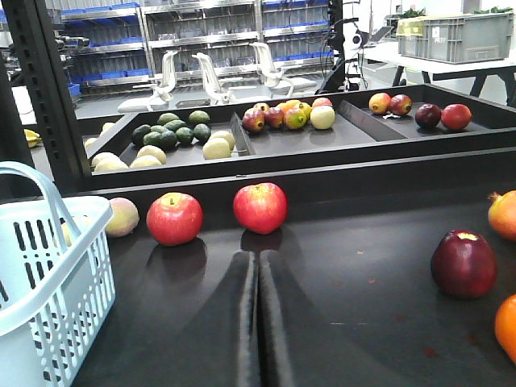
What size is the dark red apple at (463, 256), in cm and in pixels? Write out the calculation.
Real size ≈ 8.5 cm
Opposite edges: (463, 230), (463, 298)
Apparent size = 298 - 230 = 68 px
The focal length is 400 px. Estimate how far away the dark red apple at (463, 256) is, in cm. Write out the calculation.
Distance from the camera = focal length × real size / apparent size = 400 × 8.5 / 68 = 50.0 cm
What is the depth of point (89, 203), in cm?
55.8
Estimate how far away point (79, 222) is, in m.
0.571
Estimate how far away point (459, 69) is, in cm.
197.8
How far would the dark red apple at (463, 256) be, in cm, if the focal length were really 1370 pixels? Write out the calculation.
Distance from the camera = focal length × real size / apparent size = 1370 × 8.5 / 68 = 171.2 cm
